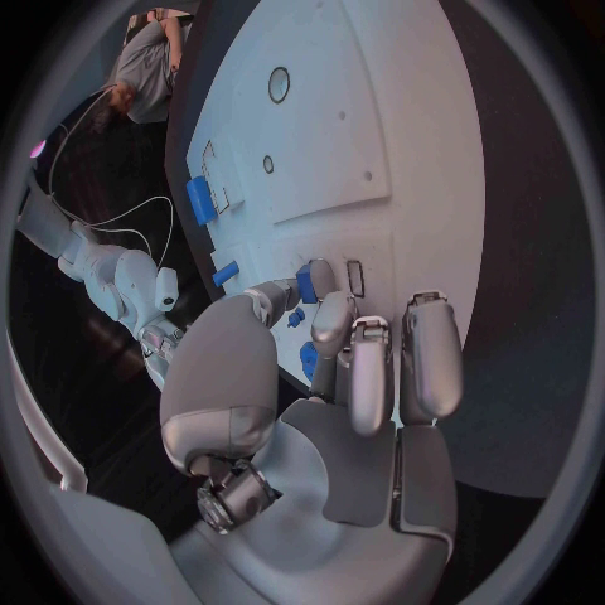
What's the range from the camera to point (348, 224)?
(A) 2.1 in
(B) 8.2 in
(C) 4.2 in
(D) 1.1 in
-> (C)
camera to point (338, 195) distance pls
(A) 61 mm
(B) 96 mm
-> (B)
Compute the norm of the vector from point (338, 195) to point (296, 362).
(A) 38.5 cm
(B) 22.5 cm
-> (B)
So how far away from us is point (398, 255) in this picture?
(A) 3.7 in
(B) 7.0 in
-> (A)
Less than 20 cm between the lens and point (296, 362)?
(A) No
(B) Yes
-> (A)
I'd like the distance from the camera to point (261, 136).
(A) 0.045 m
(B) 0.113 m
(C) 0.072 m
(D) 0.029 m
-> (B)
